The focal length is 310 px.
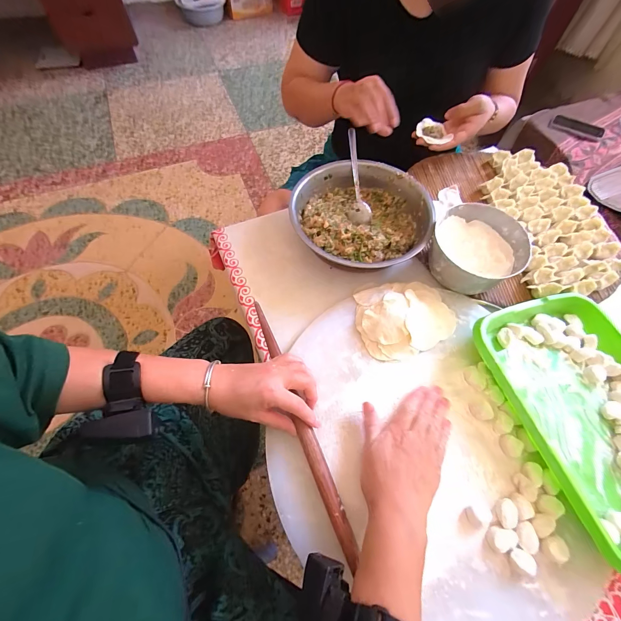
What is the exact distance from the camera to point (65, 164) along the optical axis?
1586 mm

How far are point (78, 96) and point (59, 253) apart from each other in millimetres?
1205

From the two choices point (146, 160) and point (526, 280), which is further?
point (146, 160)

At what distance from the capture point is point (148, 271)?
129.8 cm

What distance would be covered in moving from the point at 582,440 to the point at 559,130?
1096 mm

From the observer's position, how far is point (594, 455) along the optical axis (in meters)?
0.40

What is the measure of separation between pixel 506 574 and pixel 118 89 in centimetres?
272.0

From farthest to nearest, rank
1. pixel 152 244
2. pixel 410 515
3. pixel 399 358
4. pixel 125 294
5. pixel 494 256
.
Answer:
pixel 152 244 → pixel 125 294 → pixel 494 256 → pixel 399 358 → pixel 410 515

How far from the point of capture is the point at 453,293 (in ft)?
1.70

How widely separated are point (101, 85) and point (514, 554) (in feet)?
8.80

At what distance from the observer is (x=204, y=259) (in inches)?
51.96

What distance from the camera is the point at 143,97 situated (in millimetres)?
1884

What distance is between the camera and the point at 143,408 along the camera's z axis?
13.56 inches

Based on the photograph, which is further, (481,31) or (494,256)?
(481,31)

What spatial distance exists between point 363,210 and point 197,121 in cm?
166.4

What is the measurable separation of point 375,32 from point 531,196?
46.0cm

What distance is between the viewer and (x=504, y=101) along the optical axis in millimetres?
725

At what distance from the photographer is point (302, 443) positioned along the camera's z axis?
382 mm

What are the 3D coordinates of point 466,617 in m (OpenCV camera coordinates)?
(0.165, 0.323, 0.323)

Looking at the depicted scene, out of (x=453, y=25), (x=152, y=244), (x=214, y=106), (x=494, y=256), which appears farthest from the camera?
(x=214, y=106)

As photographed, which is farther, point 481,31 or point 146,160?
point 146,160

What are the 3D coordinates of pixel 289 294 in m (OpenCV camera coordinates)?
(-0.036, -0.028, 0.526)

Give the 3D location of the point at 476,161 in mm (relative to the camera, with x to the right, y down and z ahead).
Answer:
(376, -338, 694)
